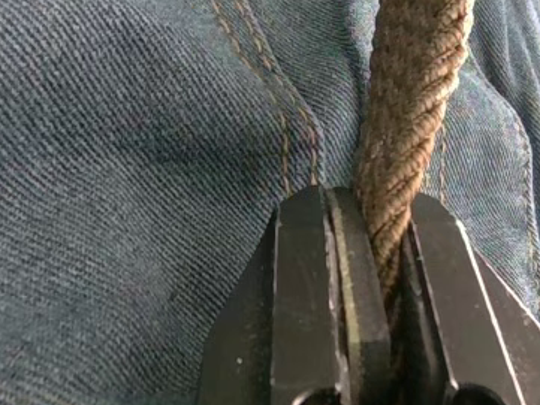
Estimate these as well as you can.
Report the point-to-point distance between the spot at pixel 168,244 and the spot at pixel 278,94. In m, please. Return JSON.
Answer: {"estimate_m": 0.038}
Looking at this photo, what's the depth of the belt at 418,102? In m, please. Return JSON.
Answer: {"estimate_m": 0.073}
Has the spot at pixel 168,244 got more than 0.2 m of space between it and the camera? Return JSON.
Answer: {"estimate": false}
Between the belt at 418,102 and the spot at pixel 100,65, what's the distance? In m, please. Return JSON.
Answer: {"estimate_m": 0.052}
Which is closer: the spot at pixel 278,94, the spot at pixel 100,65? Return JSON.
Answer: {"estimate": "spot at pixel 100,65"}
Find the depth of the spot at pixel 422,218. In m, please. Return JSON.
Answer: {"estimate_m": 0.074}
